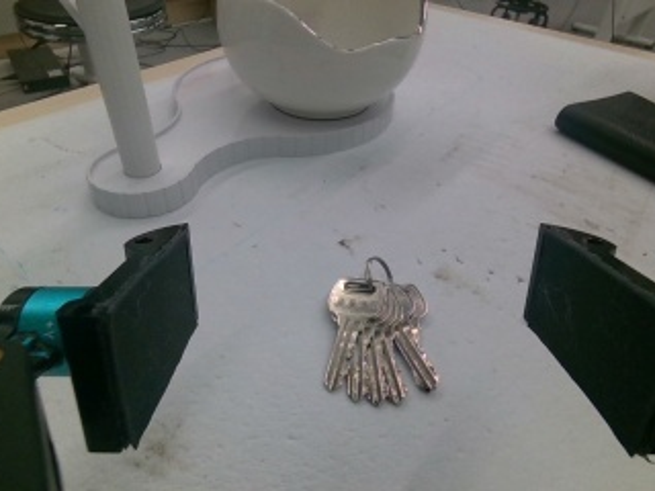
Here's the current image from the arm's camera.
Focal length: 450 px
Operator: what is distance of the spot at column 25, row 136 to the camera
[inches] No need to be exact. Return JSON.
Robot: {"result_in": 12}
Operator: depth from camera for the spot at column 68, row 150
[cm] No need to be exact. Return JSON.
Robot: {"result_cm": 28}
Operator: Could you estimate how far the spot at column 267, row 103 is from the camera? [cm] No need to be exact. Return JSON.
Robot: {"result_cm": 32}
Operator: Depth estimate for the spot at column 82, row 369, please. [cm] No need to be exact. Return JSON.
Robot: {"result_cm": 7}
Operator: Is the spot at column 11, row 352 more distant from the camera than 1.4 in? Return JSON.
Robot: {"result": true}
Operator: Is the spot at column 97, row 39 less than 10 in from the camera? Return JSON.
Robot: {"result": true}
